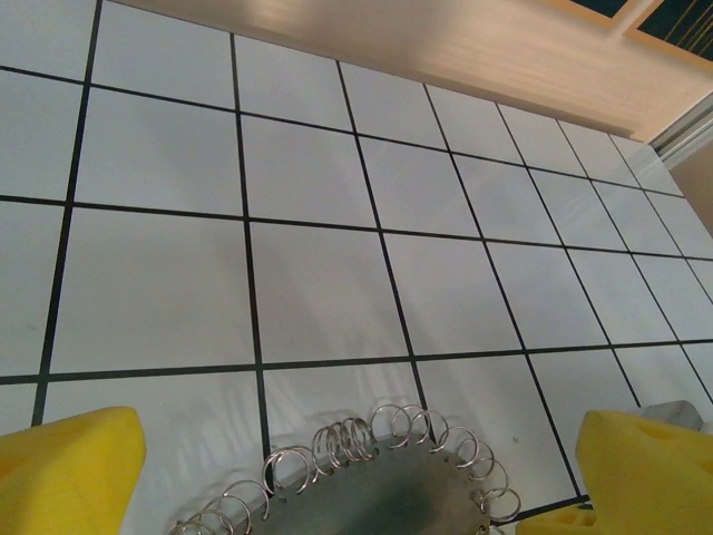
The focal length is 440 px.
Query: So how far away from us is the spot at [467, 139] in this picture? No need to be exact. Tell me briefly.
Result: The spot at [467, 139] sits about 443 mm away.
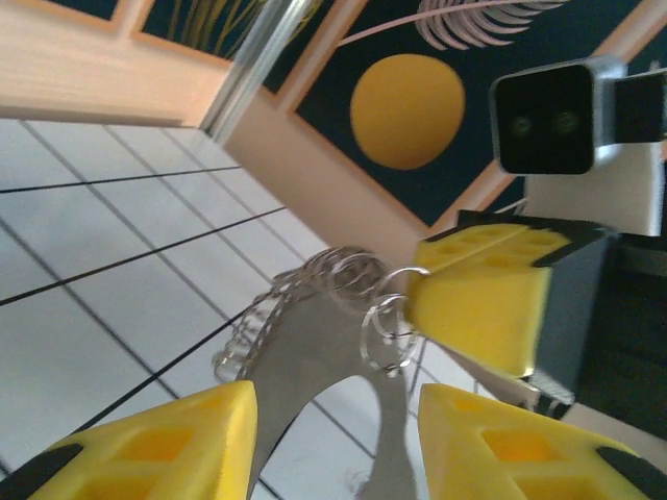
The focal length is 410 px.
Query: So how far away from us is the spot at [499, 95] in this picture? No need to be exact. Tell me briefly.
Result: The spot at [499, 95] sits about 170 mm away.
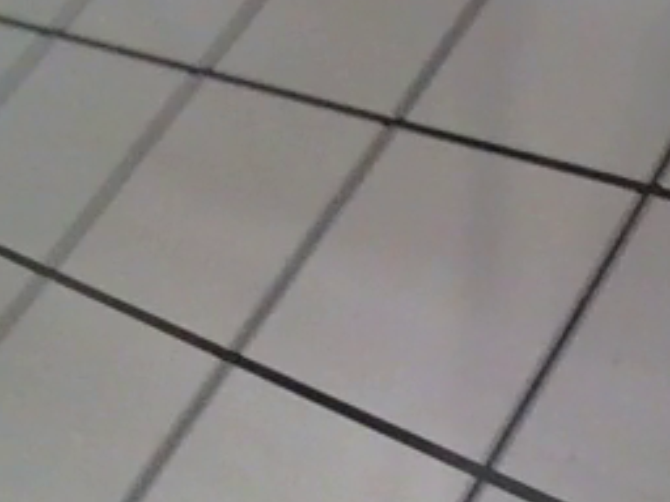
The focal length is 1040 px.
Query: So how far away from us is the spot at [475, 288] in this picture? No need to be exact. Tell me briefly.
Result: The spot at [475, 288] sits about 311 mm away.
